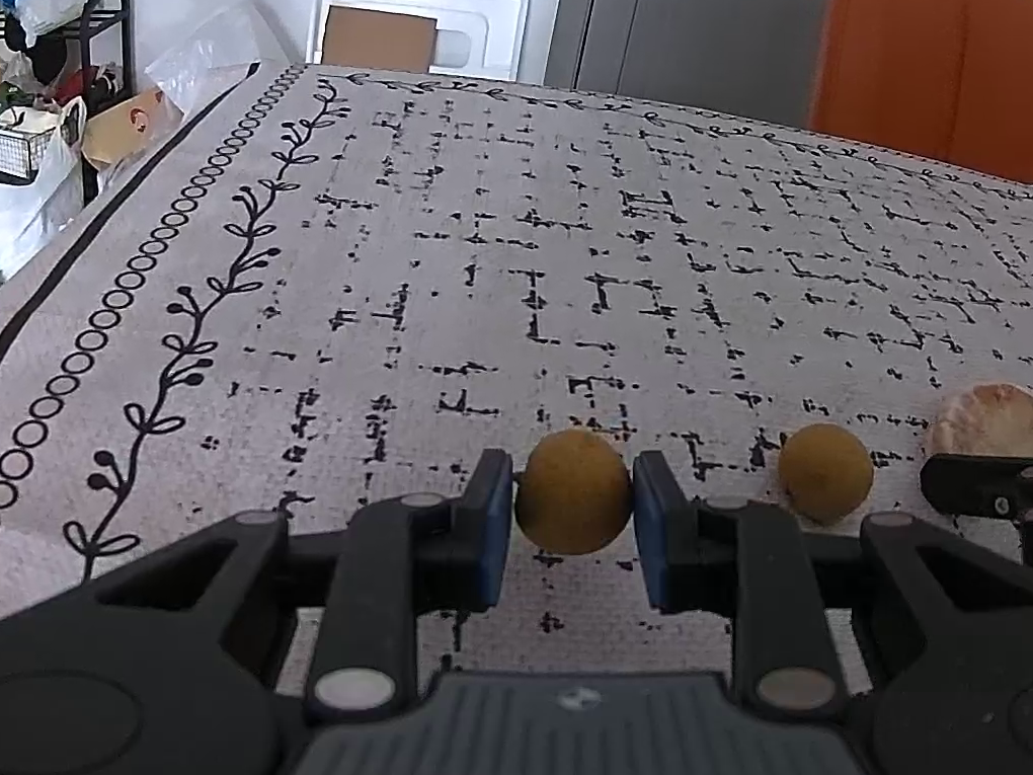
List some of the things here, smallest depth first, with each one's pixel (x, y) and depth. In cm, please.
1. brown cardboard piece: [121, 131], 131.7 cm
2. brown cardboard piece: [358, 37], 148.9 cm

